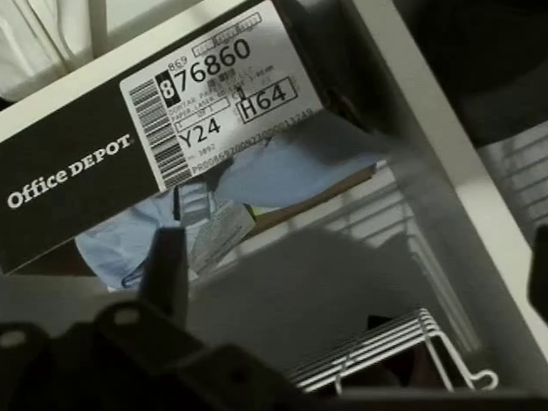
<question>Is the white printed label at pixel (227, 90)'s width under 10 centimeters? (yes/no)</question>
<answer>Yes</answer>
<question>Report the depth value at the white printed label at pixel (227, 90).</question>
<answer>0.357 meters</answer>
